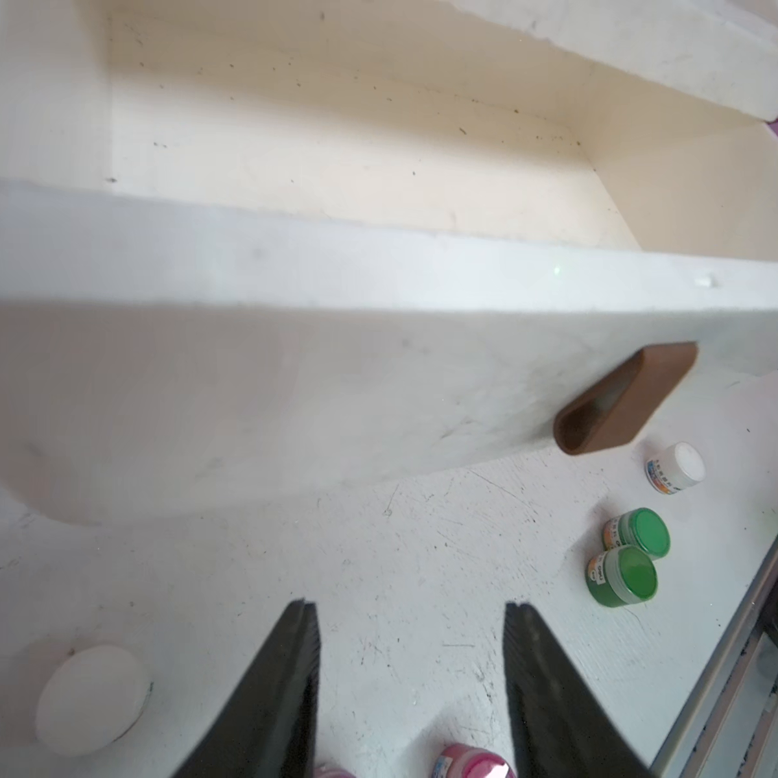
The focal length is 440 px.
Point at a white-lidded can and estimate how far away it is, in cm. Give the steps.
Position in the image: (90, 701)
Endpoints: (56, 668), (122, 734)
Size in pixels = √((122 − 56)² + (734 − 668)²) = 93 px
True size ≈ 3.9 cm
Depth = focal length × true size ÷ size in pixels = 440 × 3.9 ÷ 93 = 18.5 cm
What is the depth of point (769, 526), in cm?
40.9
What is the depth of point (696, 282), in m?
0.088
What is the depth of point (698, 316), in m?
0.087
